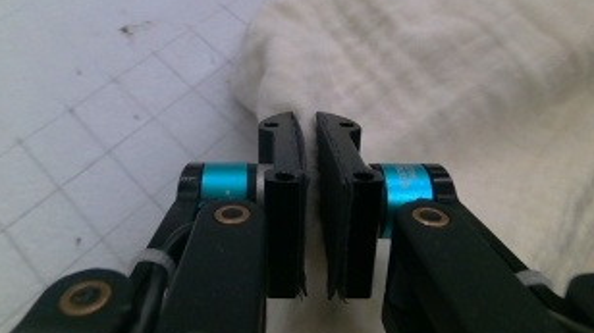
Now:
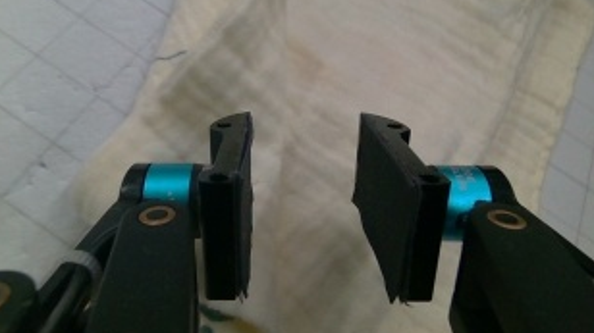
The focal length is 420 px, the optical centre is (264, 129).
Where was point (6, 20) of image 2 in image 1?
out of view
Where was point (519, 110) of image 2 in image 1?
out of view
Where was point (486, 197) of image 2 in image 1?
on the gripper
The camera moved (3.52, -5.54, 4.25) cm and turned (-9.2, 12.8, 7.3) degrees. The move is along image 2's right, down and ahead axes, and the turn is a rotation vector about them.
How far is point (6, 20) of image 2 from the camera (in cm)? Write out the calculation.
Same point in image 1: out of view, so can't triangulate
Estimated depth ≈ 13.5 cm
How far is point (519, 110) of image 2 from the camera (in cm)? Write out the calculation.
Same point in image 1: out of view, so can't triangulate
Estimated depth ≈ 17.2 cm
